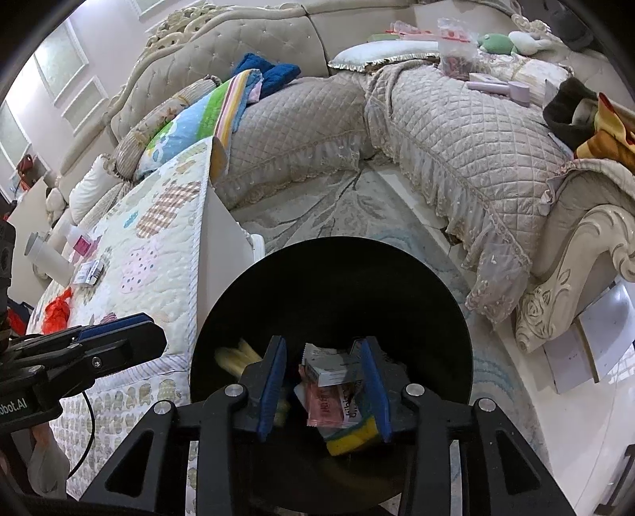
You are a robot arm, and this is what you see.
(1) Check the photo: how much farther is the point at (x=281, y=170) than the point at (x=474, y=320)?
Options: 1.341 m | 0.614 m | 0.907 m | 0.415 m
Solution: 0.415 m
(2) Can you measure the point at (x=474, y=320) to the point at (x=281, y=170)?
Options: 2.134 m | 0.919 m | 1.401 m
Solution: 0.919 m
(3) please estimate depth for the point at (x=510, y=227)
Options: 0.364 m | 1.636 m | 0.171 m | 0.771 m
Solution: 0.364 m
(4) Of the two, the point at (x=313, y=251) and the point at (x=182, y=433), which one is farther back?
Options: the point at (x=313, y=251) | the point at (x=182, y=433)
Solution: the point at (x=313, y=251)
(5) What's the distance to the point at (x=185, y=101) from the camera position?
Options: 0.495 m | 0.788 m
Solution: 0.788 m
(6) the depth at the point at (x=249, y=93)?
Options: 0.803 m | 1.330 m
Solution: 0.803 m
